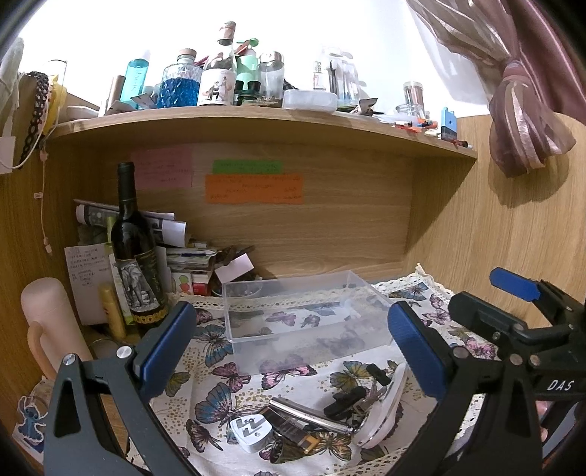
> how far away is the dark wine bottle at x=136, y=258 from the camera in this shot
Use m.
about 0.264 meters
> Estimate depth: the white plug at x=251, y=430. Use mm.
about 165 millimeters
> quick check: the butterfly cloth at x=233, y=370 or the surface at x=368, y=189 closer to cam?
the butterfly cloth at x=233, y=370
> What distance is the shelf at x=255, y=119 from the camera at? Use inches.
about 9.6 inches
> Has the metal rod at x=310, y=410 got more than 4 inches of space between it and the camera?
yes
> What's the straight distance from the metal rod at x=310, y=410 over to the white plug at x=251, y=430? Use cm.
about 8.3 centimeters
